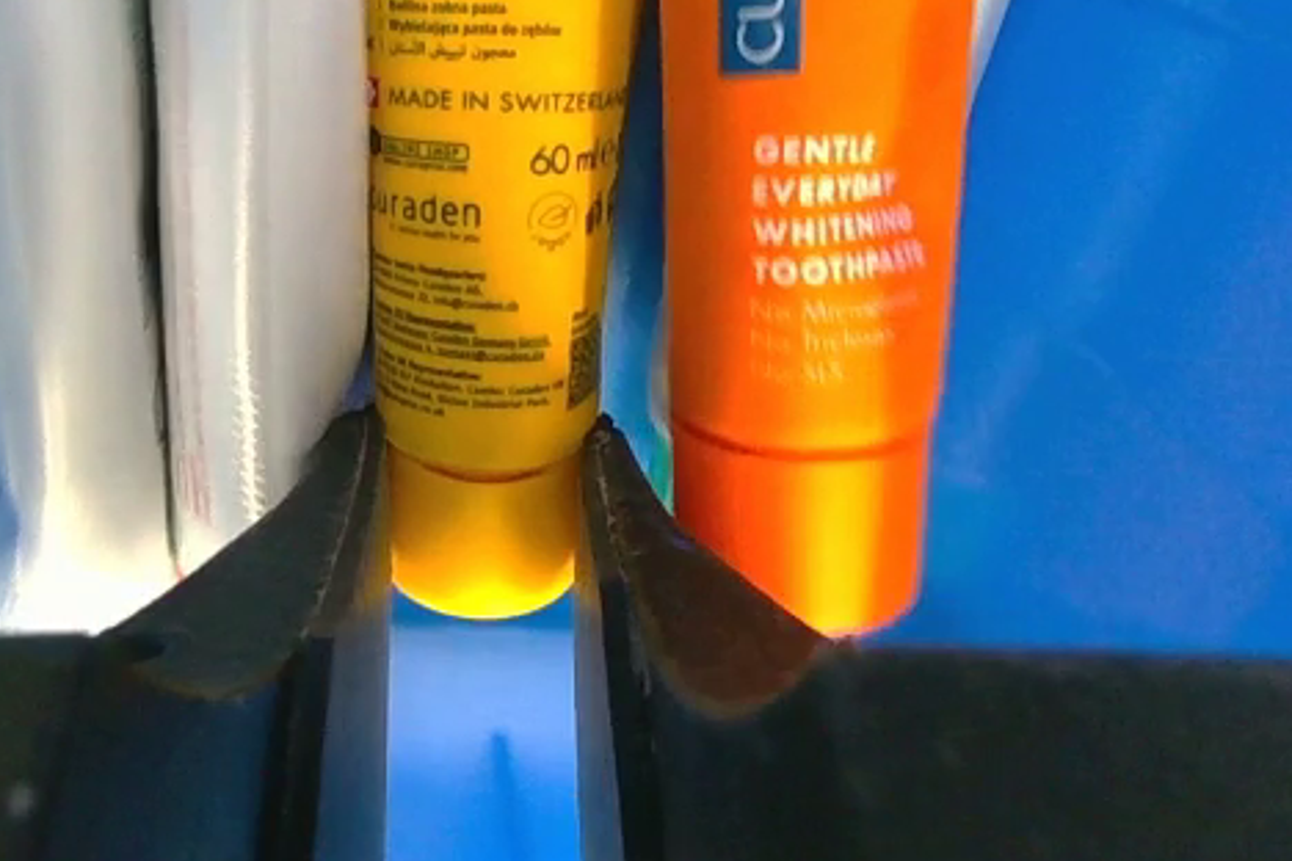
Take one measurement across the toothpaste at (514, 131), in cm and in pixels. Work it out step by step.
Actual size ≈ 2.7 cm
Edge pixels: (374, 131), (622, 131)
Size in pixels = 622 - 374 = 248 px
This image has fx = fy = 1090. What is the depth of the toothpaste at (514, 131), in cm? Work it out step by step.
Depth = focal length * actual size / size in pixels = 1090 * 2.7 / 248 = 11.9 cm
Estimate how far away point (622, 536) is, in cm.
10.0
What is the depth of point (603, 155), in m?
0.12
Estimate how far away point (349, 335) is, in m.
0.13
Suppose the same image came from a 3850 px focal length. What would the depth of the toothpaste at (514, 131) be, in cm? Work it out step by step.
Depth = focal length * actual size / size in pixels = 3850 * 2.7 / 248 = 41.9 cm
